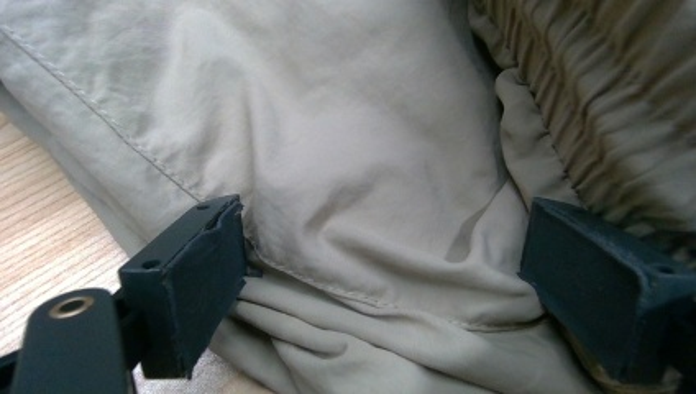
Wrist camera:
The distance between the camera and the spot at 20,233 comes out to 0.103m.
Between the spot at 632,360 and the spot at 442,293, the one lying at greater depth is the spot at 442,293.
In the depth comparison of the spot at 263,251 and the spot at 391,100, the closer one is the spot at 263,251.
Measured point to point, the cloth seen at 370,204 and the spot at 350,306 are 0.029m apart.
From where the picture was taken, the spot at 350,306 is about 0.090m away.
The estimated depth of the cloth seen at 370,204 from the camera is 0.104m.
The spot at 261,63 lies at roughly 0.123m from the camera.
